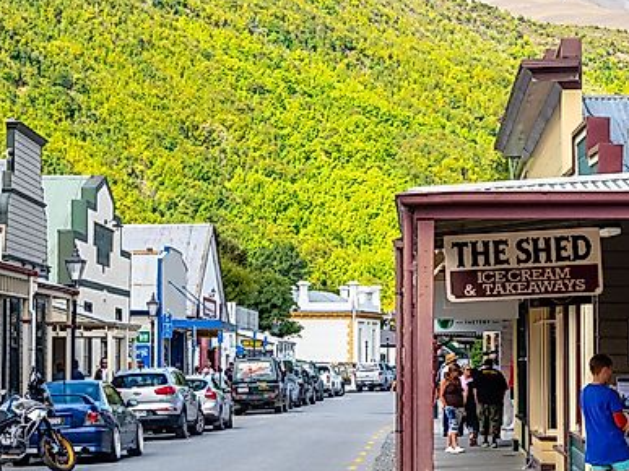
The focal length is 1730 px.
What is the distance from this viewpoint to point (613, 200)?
46.6 feet

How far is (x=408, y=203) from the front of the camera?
1424 centimetres

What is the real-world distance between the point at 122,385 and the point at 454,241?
930 inches

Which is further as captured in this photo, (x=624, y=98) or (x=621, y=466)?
(x=624, y=98)

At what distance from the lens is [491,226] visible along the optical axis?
16.7 m

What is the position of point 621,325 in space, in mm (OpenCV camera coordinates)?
(3036, 895, 17459)

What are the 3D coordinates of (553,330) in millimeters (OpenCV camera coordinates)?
(3326, 1329, 24517)

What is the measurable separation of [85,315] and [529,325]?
24.2m

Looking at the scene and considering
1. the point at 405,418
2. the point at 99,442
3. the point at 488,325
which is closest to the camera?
the point at 405,418

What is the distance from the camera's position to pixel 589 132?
2269cm

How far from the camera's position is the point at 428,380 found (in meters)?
14.2

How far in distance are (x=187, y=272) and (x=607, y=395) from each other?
205ft

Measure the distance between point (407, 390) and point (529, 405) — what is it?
13.6 m

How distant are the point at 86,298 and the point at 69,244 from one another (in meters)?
4.41

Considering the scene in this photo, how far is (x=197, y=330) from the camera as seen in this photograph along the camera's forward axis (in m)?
73.8

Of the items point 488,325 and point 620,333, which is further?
point 488,325

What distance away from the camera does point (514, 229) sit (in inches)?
649

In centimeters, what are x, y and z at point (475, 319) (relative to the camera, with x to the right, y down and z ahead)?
(294, 154, 3209)

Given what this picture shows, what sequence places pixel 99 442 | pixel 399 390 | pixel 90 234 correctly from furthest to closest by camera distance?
pixel 90 234 > pixel 99 442 > pixel 399 390

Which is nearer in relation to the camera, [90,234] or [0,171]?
[0,171]

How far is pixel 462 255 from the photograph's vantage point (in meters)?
15.9

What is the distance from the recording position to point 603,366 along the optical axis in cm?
1591

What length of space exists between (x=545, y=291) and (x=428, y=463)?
7.94ft
